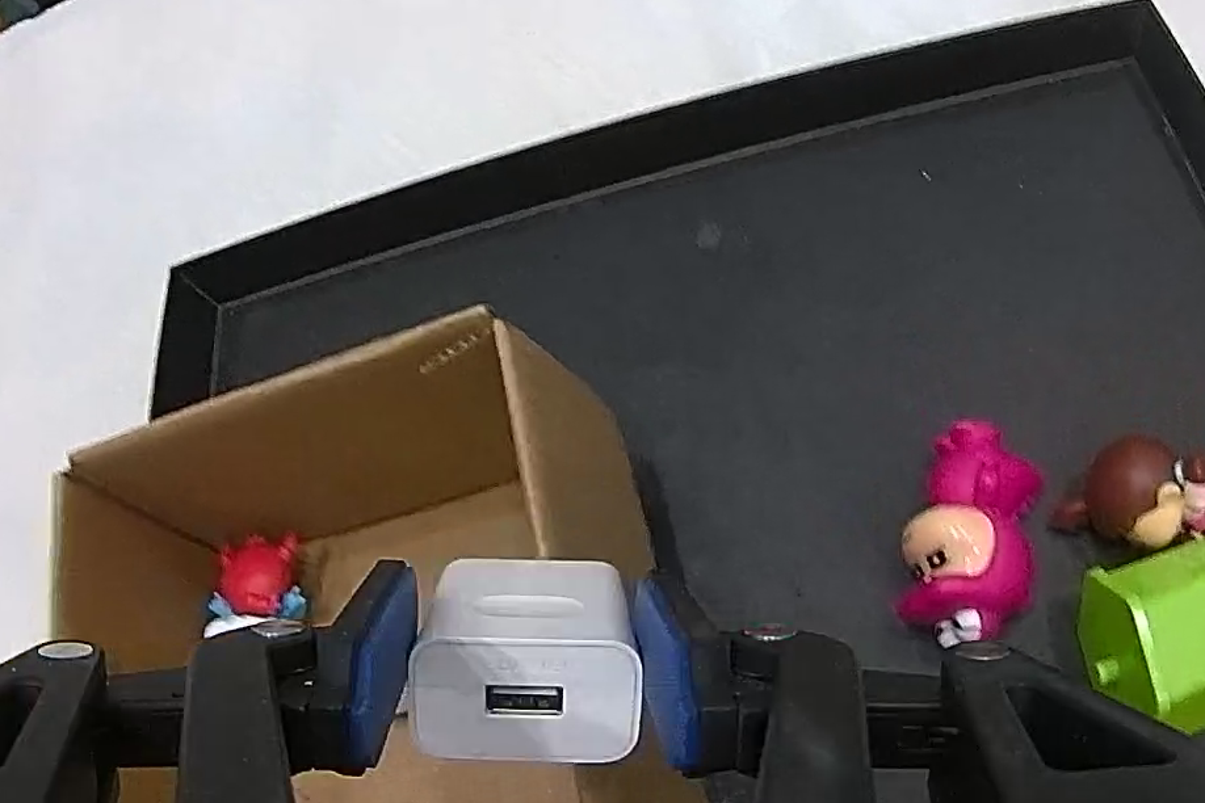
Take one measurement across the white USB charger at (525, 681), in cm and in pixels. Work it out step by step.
True size ≈ 3.0 cm
Edges: (523, 763), (530, 559)
Size in the image = √((530 - 523)² + (763 - 559)²) = 204 px
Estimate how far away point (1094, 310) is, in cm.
29.2
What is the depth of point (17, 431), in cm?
44.6
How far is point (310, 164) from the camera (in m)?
0.443
